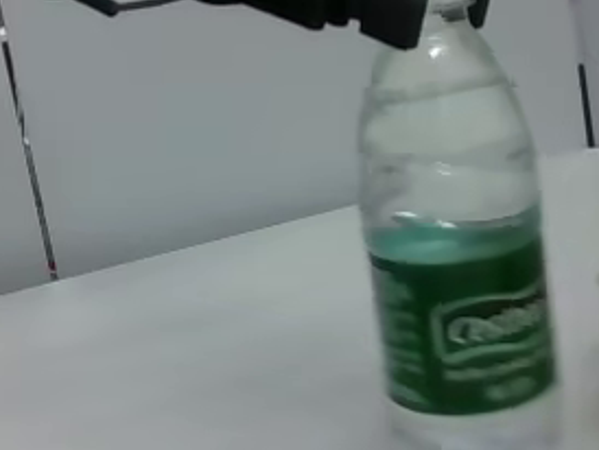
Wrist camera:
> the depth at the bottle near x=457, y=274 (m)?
0.44 metres.
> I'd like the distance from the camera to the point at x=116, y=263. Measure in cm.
94 centimetres.
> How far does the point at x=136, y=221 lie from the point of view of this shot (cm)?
94 centimetres.
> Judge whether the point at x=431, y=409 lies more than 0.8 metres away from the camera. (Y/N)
N.
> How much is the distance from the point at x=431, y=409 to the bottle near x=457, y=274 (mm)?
52 millimetres.
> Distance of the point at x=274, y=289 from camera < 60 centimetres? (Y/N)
N.
